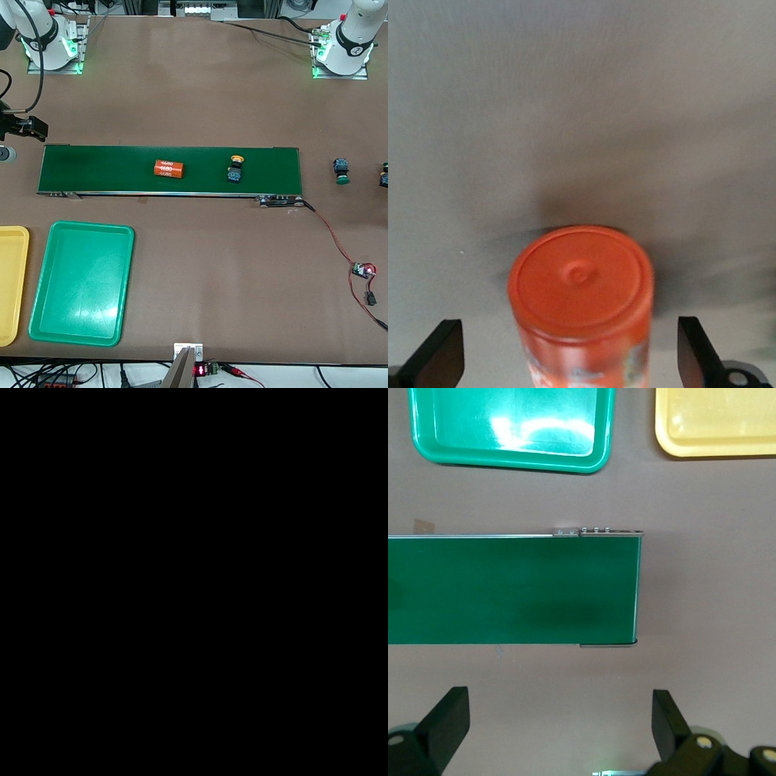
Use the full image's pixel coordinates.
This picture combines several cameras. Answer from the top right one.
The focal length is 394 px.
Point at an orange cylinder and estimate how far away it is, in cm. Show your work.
Pixel: (581, 317)
Edge pixels: (517, 322), (650, 322)
Span in pixels = 650 − 517 = 133 px
Physical span ≈ 4.0 cm
Distance = focal length × physical span / span in pixels = 394 × 4.0 / 133 = 11.8 cm
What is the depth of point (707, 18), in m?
0.097
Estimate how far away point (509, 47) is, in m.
0.103
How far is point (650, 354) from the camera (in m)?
0.183
